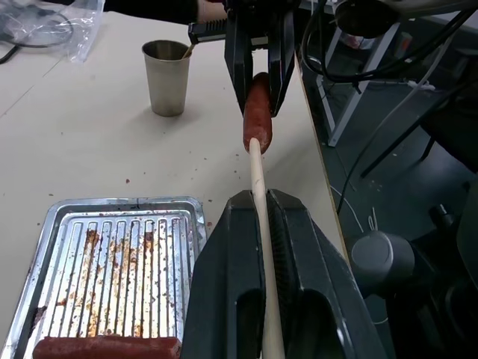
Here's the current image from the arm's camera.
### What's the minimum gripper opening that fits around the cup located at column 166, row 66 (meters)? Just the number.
0.053

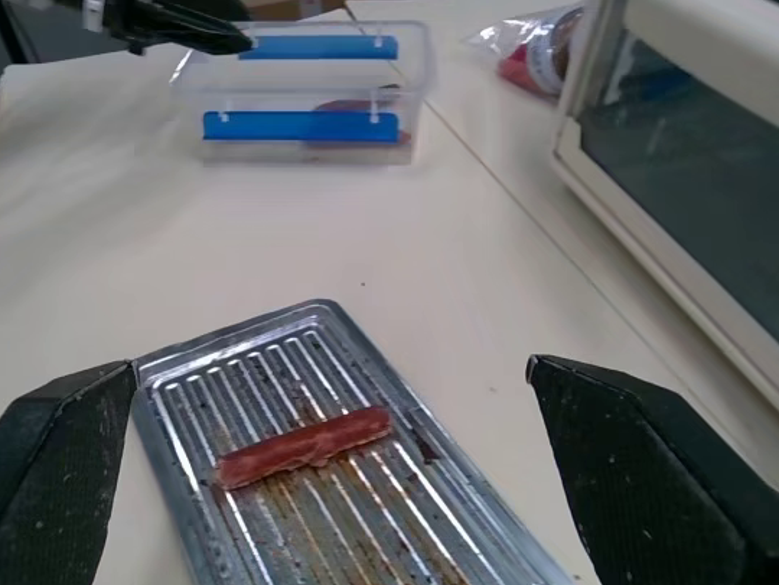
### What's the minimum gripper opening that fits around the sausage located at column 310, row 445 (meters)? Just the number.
0.017

